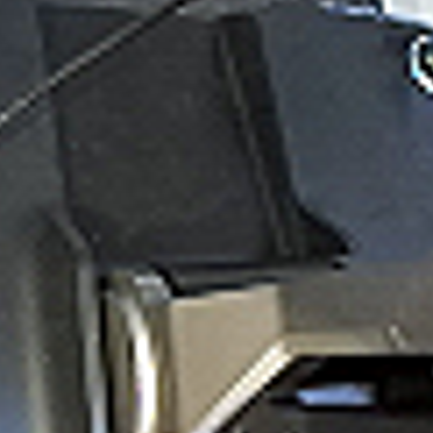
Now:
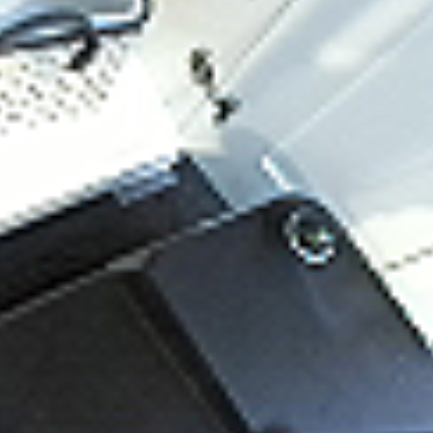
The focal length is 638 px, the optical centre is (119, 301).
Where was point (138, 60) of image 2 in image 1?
out of view
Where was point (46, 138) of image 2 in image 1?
out of view
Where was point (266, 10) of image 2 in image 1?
out of view
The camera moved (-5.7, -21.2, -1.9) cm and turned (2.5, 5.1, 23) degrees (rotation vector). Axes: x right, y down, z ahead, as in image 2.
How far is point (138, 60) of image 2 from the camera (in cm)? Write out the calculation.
In image 1: out of view, so can't triangulate
Estimated depth ~ 86.7 cm
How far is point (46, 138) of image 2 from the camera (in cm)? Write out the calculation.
In image 1: out of view, so can't triangulate
Estimated depth ~ 78.1 cm
